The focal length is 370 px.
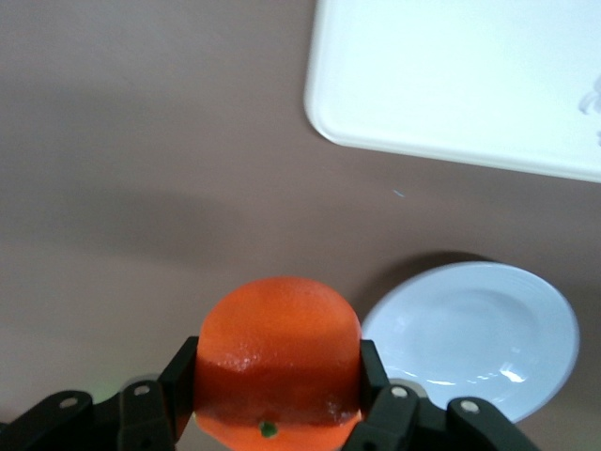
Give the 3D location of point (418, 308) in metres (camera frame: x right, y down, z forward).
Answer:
(0.116, 0.080, 0.368)

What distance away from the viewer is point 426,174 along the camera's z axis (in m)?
0.33

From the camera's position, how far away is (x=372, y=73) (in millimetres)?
302

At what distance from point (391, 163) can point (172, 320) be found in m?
0.28

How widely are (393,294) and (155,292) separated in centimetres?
24.9

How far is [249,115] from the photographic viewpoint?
32.1 centimetres

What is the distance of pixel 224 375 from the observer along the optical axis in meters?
0.13

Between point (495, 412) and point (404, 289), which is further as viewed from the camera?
point (404, 289)

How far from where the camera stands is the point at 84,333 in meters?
0.41

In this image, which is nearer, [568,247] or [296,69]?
[296,69]

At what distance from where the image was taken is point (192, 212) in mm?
355

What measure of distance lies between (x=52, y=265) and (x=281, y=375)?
14.41 inches

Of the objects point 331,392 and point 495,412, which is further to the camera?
point 331,392

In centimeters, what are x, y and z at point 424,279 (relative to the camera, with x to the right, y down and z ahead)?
(11.6, 4.8, 34.8)

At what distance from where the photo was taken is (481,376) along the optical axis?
40.3 cm

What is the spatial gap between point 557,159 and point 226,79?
0.981 ft

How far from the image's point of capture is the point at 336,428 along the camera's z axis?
126 millimetres

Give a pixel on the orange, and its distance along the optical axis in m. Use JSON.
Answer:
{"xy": [279, 357], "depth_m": 0.124}
